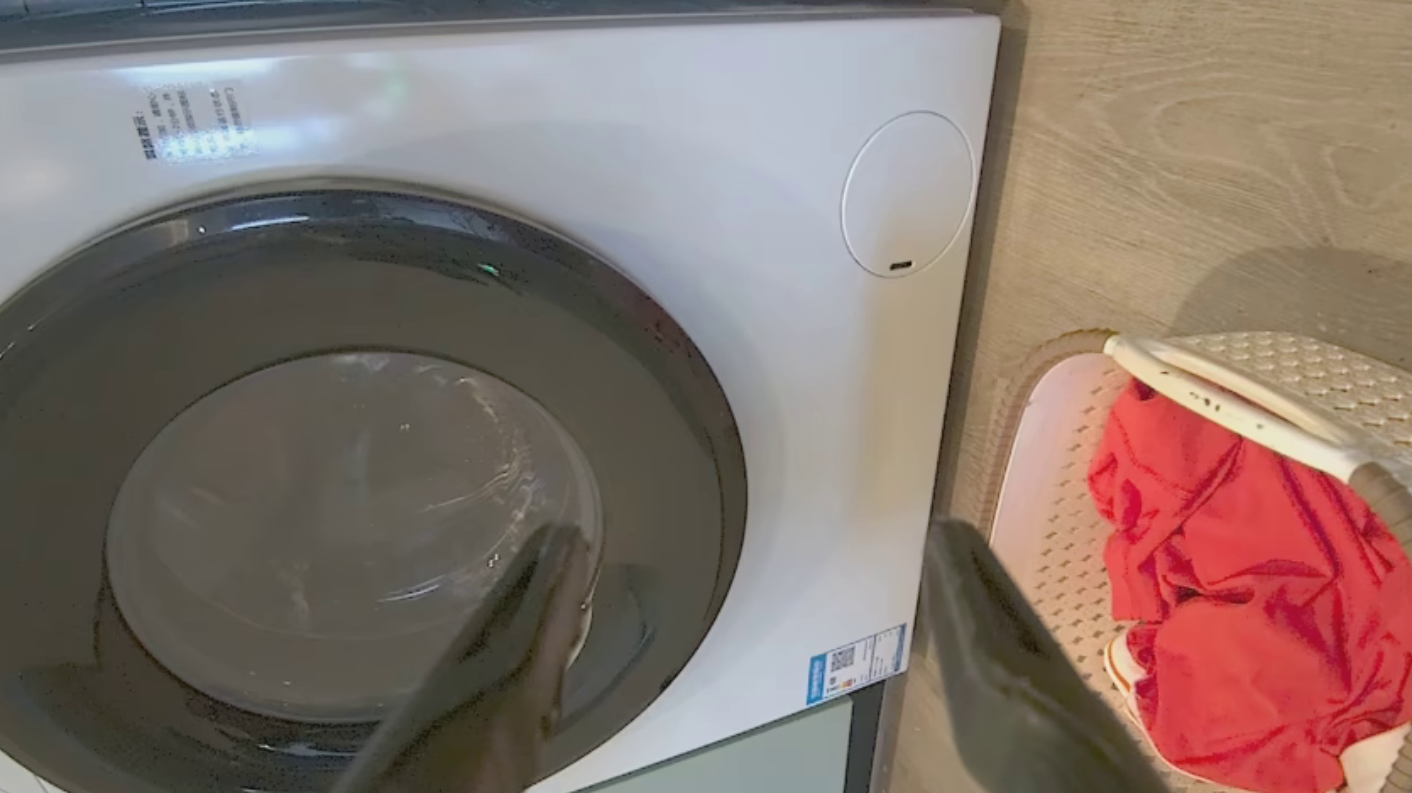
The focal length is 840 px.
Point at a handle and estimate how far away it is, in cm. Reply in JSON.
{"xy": [1189, 374], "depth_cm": 33.6}
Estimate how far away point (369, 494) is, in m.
0.552
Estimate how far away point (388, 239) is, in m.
0.430
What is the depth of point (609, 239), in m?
0.512
